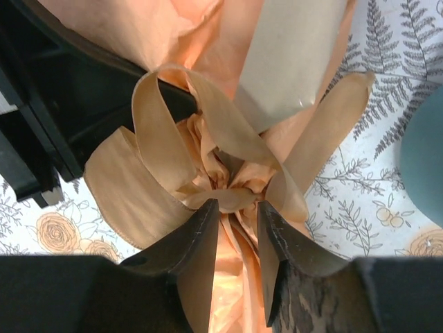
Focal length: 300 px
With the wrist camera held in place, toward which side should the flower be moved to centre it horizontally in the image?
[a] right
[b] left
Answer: a
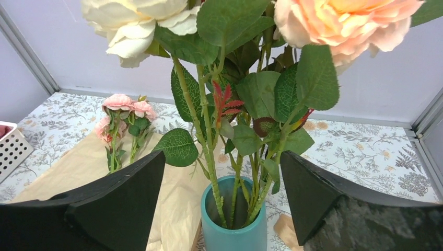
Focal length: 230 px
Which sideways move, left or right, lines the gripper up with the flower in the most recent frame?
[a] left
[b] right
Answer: b
